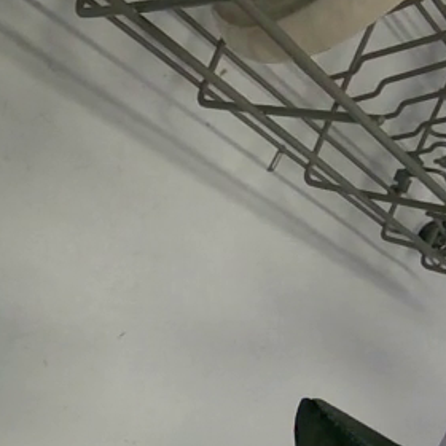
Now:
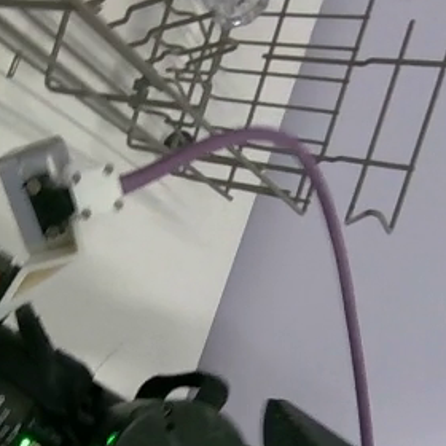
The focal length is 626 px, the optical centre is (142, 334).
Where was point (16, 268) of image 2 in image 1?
moved
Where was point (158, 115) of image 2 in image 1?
[418, 208]
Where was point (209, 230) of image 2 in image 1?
out of view
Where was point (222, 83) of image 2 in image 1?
out of view
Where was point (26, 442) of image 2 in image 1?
moved
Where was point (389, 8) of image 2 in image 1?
out of view
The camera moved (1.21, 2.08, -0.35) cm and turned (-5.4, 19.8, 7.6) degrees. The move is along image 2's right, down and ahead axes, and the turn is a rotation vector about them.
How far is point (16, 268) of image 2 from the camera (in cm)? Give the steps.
In image 1: it moved, so can't triangulate
Depth by eye: about 26.6 cm
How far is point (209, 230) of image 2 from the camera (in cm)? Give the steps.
In image 1: out of view, so can't triangulate
Depth by eye: about 78.0 cm
